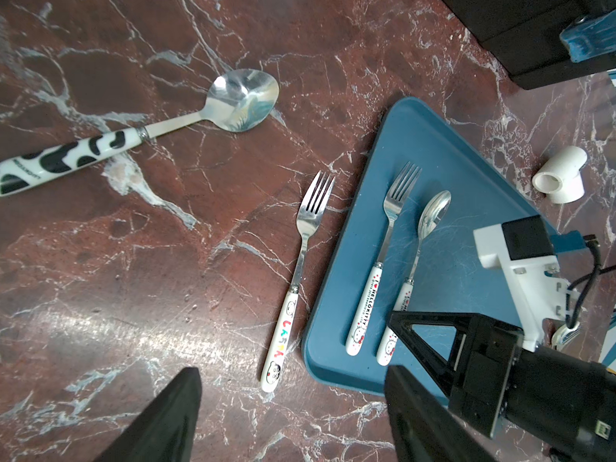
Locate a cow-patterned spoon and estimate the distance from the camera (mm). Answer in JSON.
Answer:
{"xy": [83, 152], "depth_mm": 144}

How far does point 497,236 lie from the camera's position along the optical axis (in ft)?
0.71

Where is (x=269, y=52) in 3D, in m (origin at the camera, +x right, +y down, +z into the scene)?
(-0.031, -0.130, 0.200)

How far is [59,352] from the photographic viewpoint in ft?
0.51

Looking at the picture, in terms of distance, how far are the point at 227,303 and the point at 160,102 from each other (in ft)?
0.47

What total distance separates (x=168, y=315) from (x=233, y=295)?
0.05 meters

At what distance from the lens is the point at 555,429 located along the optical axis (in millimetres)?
167

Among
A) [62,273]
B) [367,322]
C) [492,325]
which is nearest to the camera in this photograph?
[62,273]

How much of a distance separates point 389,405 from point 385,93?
0.25 metres

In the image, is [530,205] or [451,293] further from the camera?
[530,205]

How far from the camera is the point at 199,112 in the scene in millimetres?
179

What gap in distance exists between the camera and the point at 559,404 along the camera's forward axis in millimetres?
167

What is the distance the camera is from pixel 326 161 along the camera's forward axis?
9.17 inches

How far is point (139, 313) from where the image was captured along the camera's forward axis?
0.575 ft

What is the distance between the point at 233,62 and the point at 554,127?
471 mm

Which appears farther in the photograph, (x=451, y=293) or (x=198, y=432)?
(x=451, y=293)

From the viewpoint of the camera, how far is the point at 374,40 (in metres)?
0.24

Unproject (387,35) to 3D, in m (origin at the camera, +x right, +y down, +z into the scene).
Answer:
(0.075, -0.173, 0.251)
